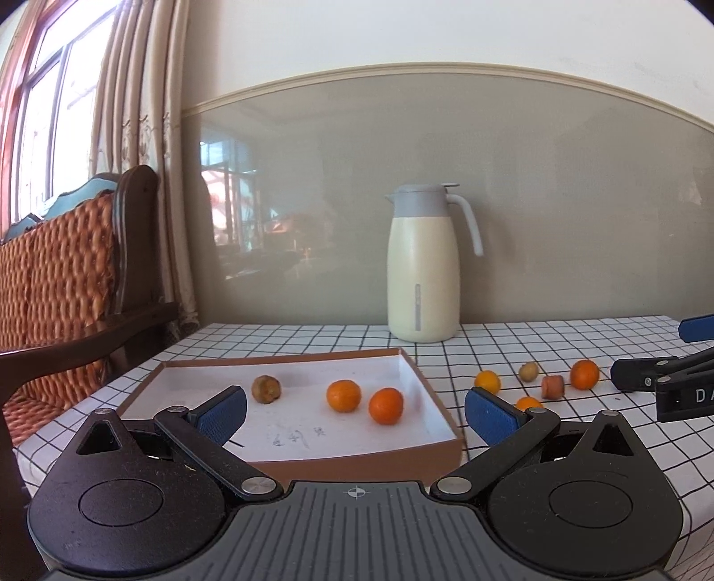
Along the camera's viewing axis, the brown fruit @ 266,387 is 39.1 cm out.
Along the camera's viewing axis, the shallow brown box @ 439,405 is 30.0 cm out.
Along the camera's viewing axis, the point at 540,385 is 38.9 cm out.
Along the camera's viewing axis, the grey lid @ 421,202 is 53.4 cm out.
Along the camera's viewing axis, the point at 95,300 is 58.2 cm out.
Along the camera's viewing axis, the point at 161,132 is 65.7 cm out.
